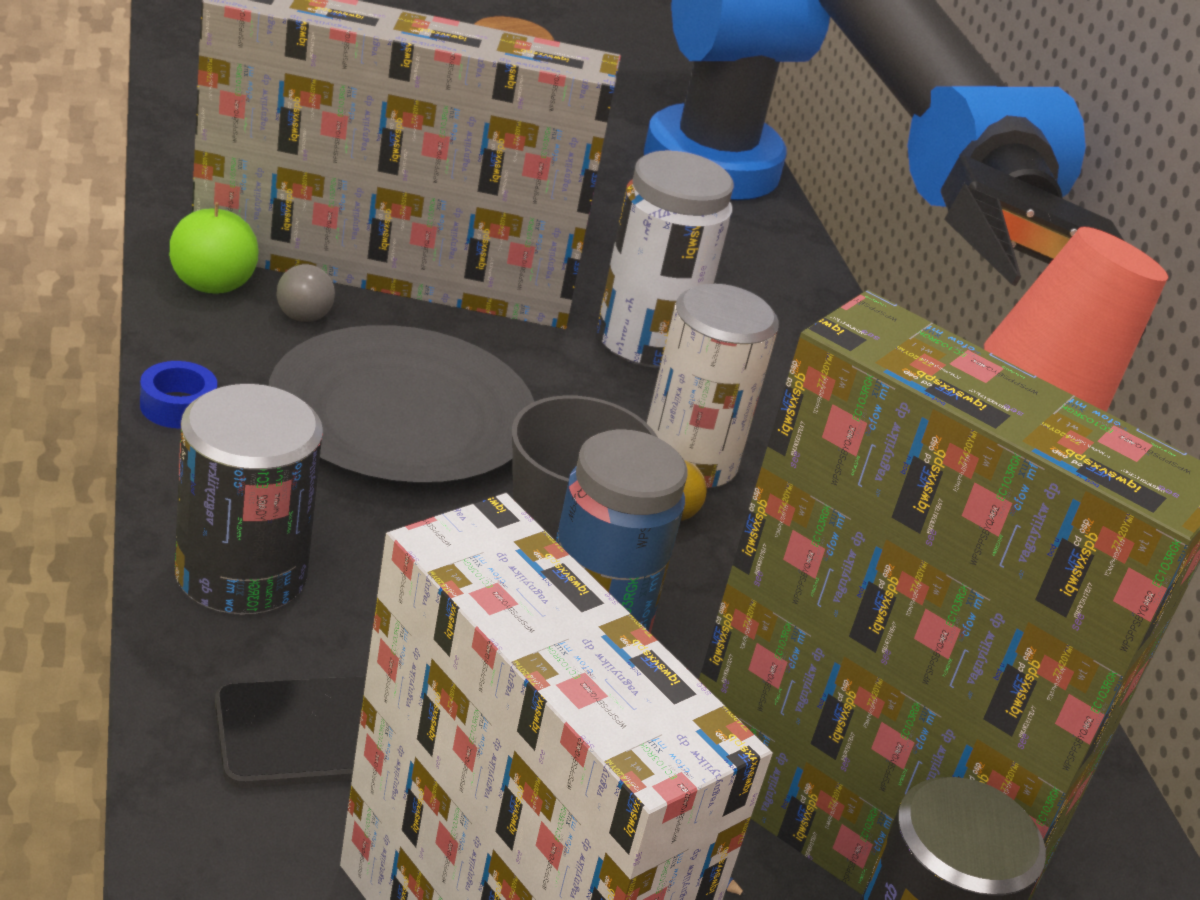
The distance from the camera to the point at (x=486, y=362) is 1168 mm.
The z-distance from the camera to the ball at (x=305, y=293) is 1168 mm.
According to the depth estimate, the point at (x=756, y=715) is 862 mm from the camera.
